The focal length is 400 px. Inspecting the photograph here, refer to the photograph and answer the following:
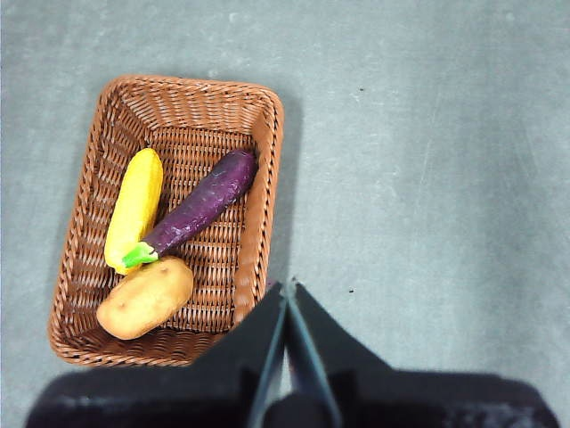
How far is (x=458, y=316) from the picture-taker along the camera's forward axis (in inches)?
17.16

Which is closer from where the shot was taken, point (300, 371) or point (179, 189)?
point (300, 371)

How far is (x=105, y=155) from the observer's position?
1.350ft

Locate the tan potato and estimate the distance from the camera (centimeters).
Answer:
(145,298), 36.2 centimeters

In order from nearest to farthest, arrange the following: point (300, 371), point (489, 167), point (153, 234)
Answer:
point (300, 371) < point (153, 234) < point (489, 167)

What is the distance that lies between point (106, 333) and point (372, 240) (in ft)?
0.96

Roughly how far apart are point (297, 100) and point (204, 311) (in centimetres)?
26.9

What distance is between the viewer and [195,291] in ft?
1.39

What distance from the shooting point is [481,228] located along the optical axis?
1.506ft

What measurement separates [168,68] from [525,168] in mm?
445

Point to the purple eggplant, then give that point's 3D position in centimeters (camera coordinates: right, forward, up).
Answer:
(200, 204), at (-9.0, 39.5, 0.8)

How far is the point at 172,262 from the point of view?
1.255ft

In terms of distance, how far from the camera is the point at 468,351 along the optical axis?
42.8 centimetres

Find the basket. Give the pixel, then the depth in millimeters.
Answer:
[263,134], 429 millimeters

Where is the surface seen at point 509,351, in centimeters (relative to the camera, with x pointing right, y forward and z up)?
(23.1, 42.9, -14.8)

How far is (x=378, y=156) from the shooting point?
1.562 feet

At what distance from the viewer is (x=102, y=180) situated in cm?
40.8

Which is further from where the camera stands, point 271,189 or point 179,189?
point 179,189

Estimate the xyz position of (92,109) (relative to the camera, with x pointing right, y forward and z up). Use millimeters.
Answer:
(-238, 480, 123)

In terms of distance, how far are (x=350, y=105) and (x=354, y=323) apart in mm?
256
